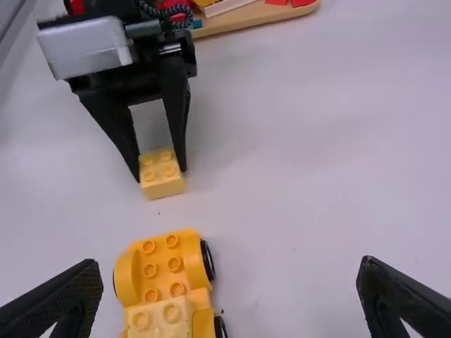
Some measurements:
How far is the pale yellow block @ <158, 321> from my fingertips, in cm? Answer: 7.3 cm.
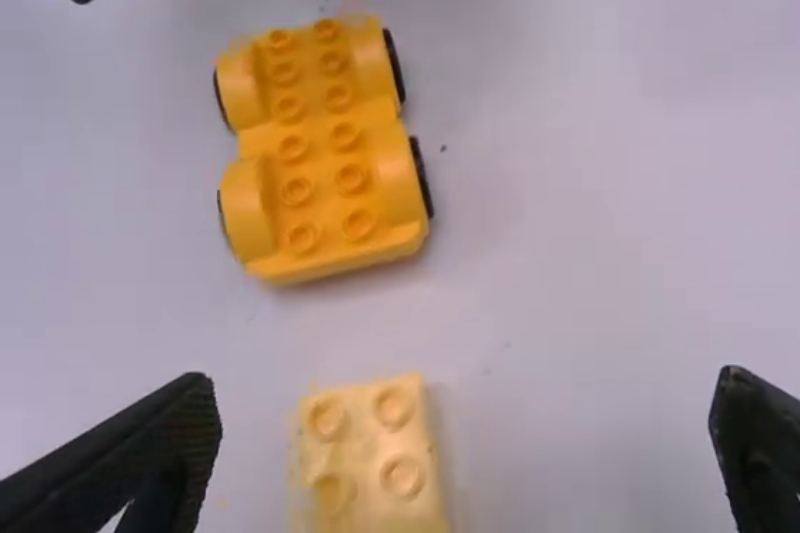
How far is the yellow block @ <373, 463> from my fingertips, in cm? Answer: 5.3 cm.
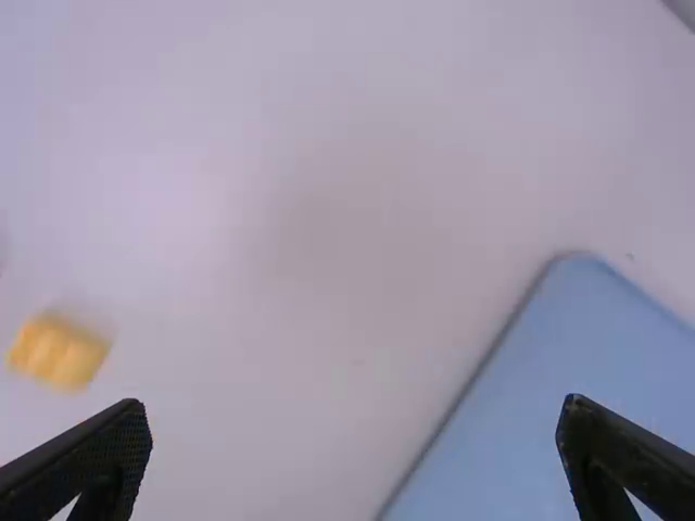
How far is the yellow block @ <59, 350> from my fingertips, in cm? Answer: 25.3 cm.
